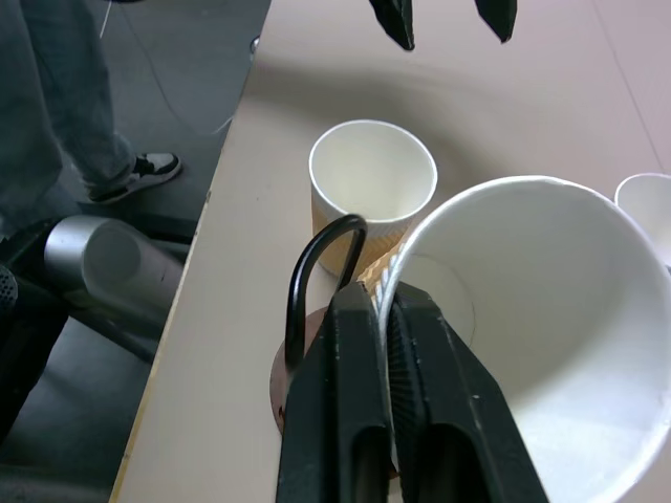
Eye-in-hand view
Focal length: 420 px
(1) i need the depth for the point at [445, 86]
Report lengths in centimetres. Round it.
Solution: 40cm
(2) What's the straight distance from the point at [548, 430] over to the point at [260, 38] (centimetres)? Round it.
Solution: 43cm
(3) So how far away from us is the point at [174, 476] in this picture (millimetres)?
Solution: 219mm
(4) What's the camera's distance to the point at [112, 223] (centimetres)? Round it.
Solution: 41cm
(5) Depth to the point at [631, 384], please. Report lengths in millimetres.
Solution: 93mm
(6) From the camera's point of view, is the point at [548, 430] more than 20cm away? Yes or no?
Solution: no
